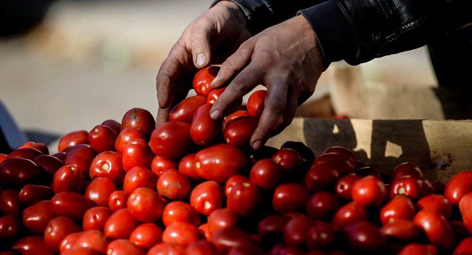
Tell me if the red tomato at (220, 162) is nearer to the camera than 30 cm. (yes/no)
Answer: No
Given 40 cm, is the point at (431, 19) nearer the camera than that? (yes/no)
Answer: No
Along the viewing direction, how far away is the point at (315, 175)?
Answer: About 79.9 cm
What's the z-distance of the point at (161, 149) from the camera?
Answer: About 84.3 cm
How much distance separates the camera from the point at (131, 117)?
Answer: About 95.3 cm
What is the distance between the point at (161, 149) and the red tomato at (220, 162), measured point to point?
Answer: About 8.4 cm
